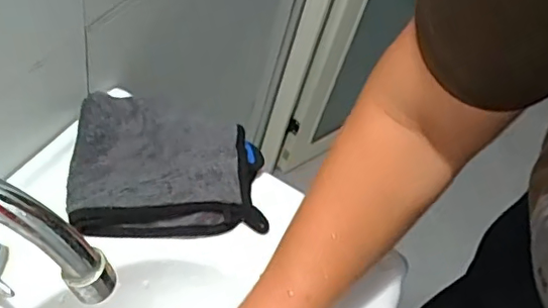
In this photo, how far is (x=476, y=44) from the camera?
35.2 cm

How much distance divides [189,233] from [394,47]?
0.238m

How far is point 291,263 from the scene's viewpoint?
421 mm

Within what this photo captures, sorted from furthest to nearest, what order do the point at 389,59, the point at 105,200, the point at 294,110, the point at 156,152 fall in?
the point at 294,110, the point at 156,152, the point at 105,200, the point at 389,59

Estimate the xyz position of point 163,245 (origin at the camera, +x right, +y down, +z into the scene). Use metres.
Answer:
(-0.101, 0.084, 0.504)

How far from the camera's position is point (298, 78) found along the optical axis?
4.391 feet

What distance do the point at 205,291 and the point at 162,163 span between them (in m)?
0.127

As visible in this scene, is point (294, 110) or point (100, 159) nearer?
point (100, 159)

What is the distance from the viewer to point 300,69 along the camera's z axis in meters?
1.318

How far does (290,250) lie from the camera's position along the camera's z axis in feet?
1.414

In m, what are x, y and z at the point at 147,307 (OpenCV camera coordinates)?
(-0.117, 0.143, 0.511)

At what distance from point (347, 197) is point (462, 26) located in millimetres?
133

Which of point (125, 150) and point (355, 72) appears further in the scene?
point (355, 72)

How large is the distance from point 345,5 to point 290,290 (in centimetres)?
90.4

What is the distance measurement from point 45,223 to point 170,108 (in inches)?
33.13

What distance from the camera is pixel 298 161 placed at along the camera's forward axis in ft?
5.149

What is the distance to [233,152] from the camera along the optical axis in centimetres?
53.9

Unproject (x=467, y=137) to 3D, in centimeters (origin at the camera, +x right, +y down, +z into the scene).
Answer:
(12.6, -1.0, 41.3)

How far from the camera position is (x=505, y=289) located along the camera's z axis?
61.6 cm

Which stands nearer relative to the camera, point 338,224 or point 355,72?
point 338,224

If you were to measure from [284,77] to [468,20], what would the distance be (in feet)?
3.219

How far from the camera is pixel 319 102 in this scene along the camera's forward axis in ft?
4.725

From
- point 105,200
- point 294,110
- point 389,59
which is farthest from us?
point 294,110
